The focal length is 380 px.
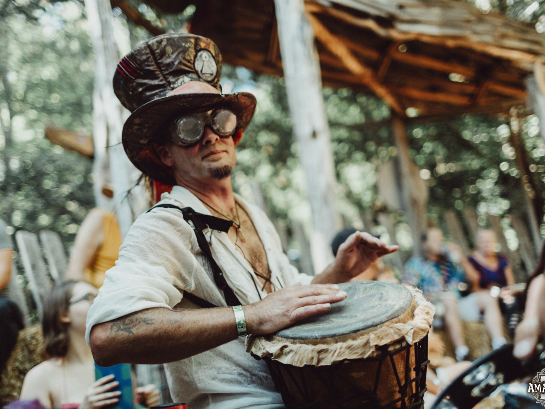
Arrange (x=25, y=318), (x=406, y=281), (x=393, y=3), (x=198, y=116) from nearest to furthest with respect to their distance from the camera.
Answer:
(x=198, y=116)
(x=25, y=318)
(x=393, y=3)
(x=406, y=281)

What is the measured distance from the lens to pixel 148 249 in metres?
1.34

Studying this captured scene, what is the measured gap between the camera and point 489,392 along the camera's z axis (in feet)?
6.35

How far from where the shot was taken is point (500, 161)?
7.89m

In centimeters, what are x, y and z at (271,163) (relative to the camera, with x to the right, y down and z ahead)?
(-3, -109, 999)

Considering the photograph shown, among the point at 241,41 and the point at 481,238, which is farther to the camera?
the point at 241,41

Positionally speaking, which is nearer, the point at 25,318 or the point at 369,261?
the point at 369,261

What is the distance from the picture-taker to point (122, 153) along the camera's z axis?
319cm

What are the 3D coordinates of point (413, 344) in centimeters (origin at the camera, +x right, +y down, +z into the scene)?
(44, 44, 119)

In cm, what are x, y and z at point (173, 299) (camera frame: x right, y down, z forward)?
(-35, 34, 134)

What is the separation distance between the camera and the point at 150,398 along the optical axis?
2.43 m

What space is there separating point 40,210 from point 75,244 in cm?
598

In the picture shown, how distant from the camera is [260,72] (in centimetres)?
682

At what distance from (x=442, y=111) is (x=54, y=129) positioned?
6528 millimetres

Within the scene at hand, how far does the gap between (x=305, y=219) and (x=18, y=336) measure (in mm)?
8468

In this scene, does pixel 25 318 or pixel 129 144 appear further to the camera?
pixel 25 318

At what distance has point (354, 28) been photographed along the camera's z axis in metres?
5.46

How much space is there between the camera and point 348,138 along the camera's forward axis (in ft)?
32.7

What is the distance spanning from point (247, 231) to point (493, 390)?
152 cm

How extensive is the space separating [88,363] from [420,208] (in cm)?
589

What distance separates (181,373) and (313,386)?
538 mm

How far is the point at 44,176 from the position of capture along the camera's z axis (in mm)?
8488

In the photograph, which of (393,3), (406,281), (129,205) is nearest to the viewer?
(129,205)
